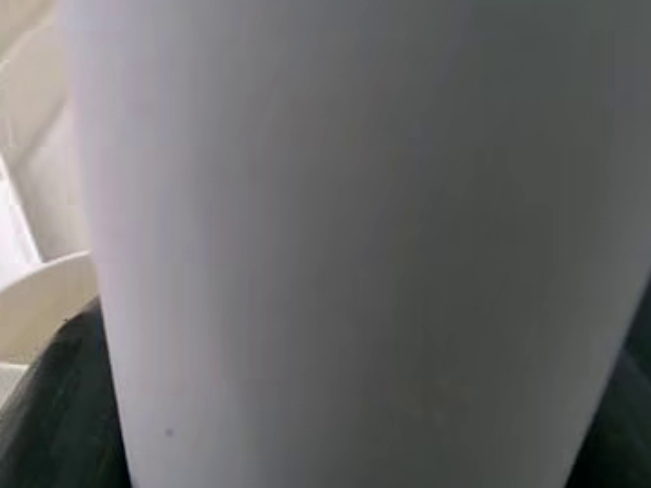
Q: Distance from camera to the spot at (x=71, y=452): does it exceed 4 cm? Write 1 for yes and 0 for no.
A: 1
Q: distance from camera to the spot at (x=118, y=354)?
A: 5.6 cm.
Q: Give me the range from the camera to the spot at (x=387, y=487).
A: 5.3 cm.
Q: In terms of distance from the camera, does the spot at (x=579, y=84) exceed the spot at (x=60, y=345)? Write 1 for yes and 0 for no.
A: 0
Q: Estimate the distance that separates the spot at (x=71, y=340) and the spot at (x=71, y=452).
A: 1.4 cm.
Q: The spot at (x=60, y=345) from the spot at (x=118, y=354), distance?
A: 1.5 cm.
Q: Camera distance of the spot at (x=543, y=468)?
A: 5.8 cm.
